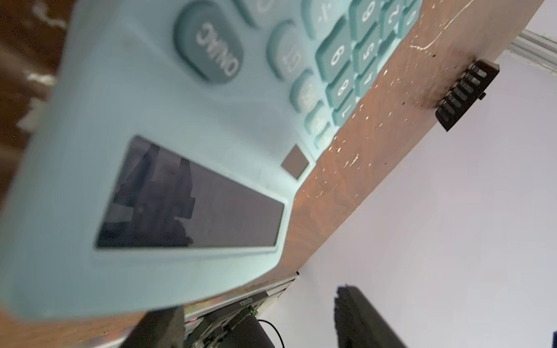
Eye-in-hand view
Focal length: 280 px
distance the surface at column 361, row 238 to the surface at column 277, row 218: 23.0 inches
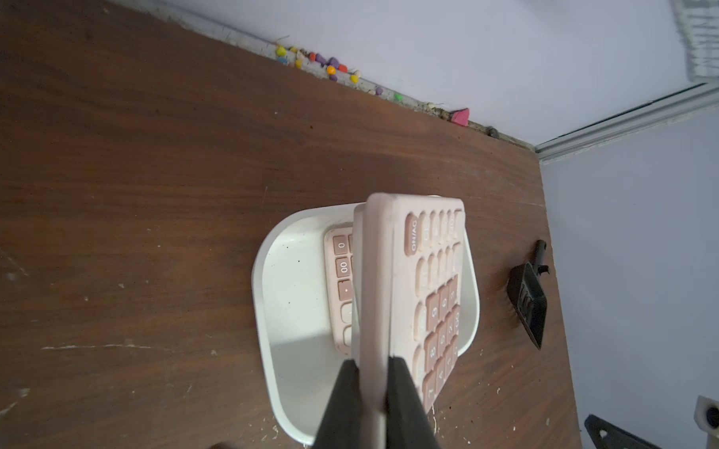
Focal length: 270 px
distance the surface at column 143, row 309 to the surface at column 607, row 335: 30.6 inches
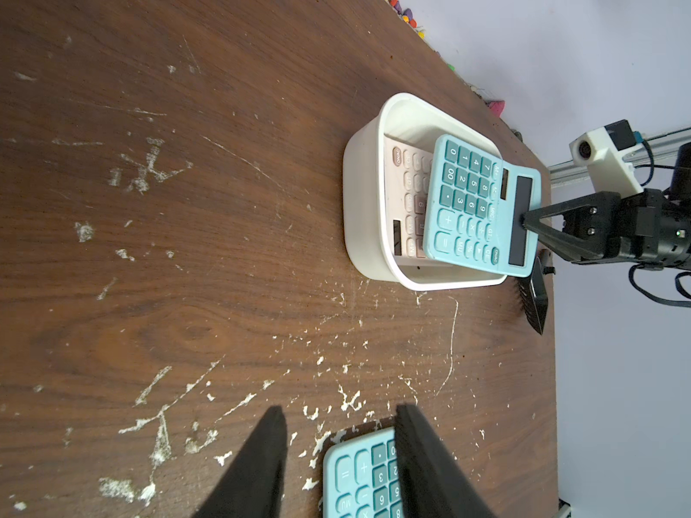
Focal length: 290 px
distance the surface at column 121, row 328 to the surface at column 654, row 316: 33.7 inches
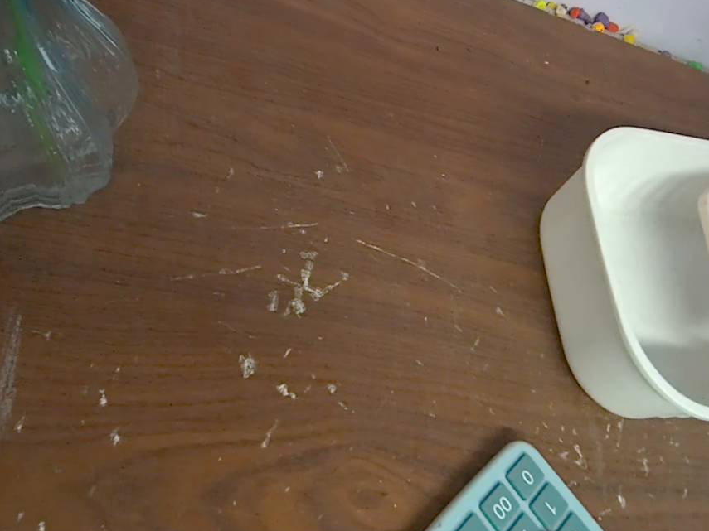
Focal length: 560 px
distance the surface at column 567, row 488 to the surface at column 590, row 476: 0.7 inches
